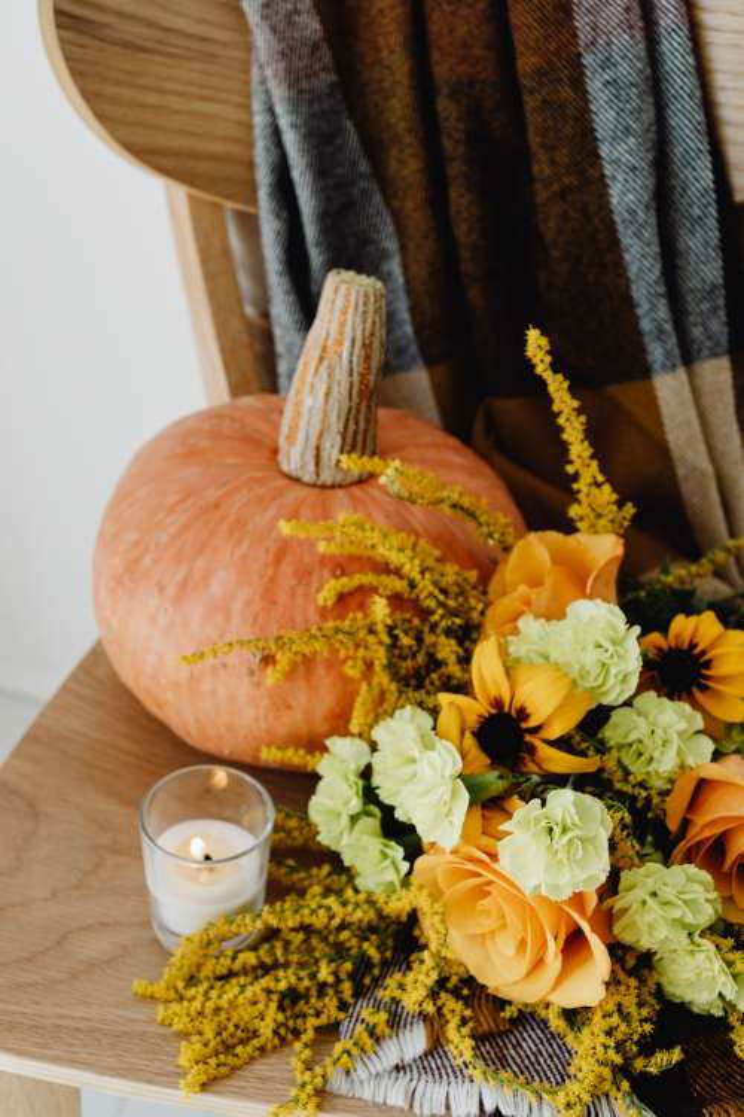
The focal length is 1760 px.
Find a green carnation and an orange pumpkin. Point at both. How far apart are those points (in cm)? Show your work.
Green carnation: pixel (420, 776), depth ≈ 63.1 cm
Orange pumpkin: pixel (238, 550), depth ≈ 72.0 cm
Gap across the image ≈ 10.9 cm
Depth gap = 72.0 - 63.1 = 8.9 cm
Total distance = sqrt(gap across the image^2 + depth gap^2) = sqrt(10.9^2 + 8.9^2) = 14.1 cm
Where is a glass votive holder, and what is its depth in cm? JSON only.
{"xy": [204, 848], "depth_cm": 68.8}
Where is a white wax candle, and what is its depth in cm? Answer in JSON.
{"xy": [204, 874], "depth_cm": 66.6}
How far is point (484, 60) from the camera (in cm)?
79.9
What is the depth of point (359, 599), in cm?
72.0
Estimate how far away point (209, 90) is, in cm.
80.7
